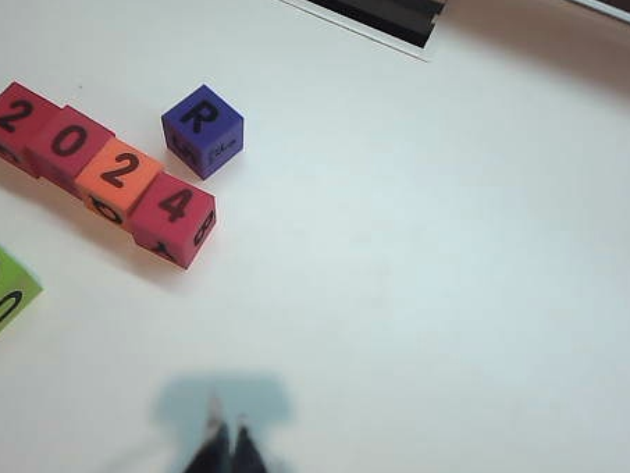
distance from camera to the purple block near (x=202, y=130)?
Approx. 52.8 centimeters.
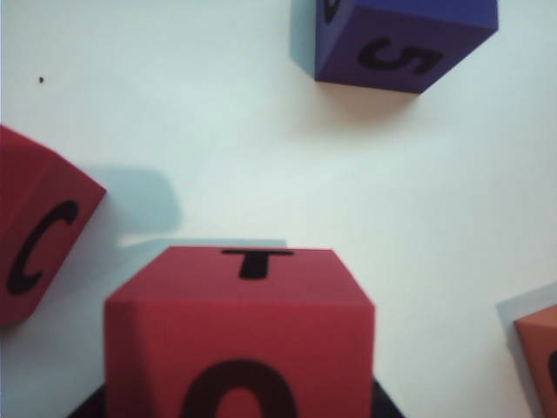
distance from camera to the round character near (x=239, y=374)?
Approx. 7.5 centimeters.
